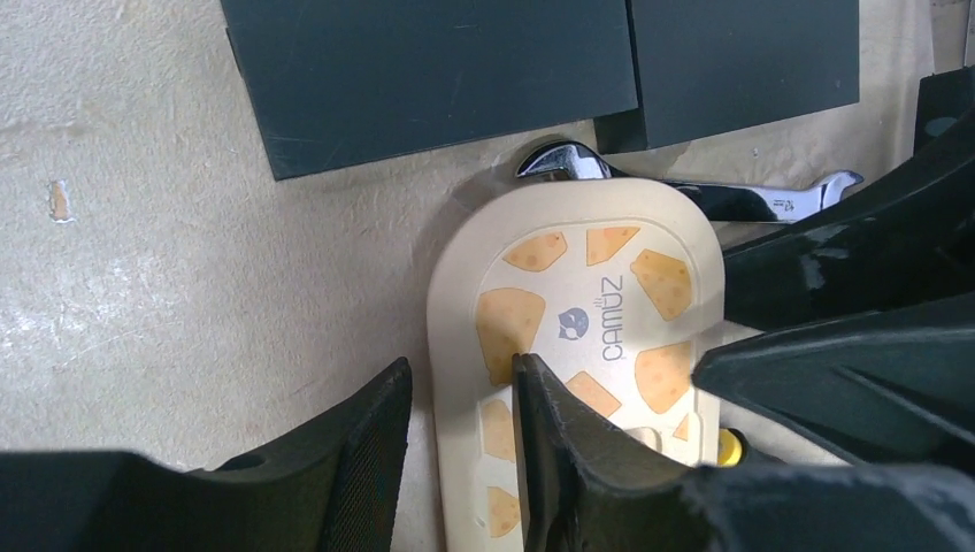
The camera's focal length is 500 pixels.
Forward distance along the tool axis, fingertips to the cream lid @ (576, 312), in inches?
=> Approximately 0.6in.
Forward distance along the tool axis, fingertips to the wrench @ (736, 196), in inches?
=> Approximately 2.7in.
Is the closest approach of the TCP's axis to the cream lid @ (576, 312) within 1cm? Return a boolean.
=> False
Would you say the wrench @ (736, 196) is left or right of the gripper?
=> Right.
